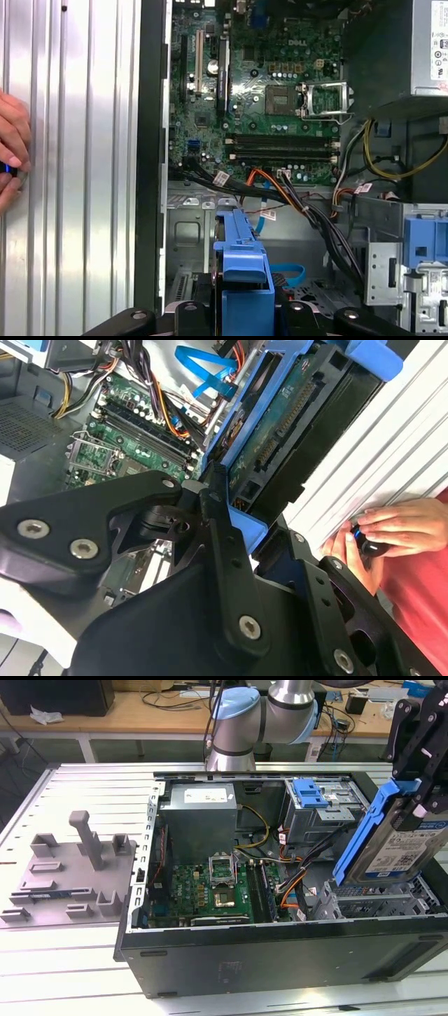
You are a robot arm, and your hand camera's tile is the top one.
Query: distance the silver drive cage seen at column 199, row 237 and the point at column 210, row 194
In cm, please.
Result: around 6.8 centimeters
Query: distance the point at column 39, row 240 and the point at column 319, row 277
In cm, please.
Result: around 41.6 centimeters
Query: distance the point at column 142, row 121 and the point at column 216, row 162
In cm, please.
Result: around 17.3 centimeters
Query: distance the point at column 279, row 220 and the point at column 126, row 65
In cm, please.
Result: around 32.4 centimeters
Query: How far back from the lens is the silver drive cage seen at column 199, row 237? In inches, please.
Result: around 17.1 inches
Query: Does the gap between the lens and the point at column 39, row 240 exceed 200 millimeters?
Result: yes
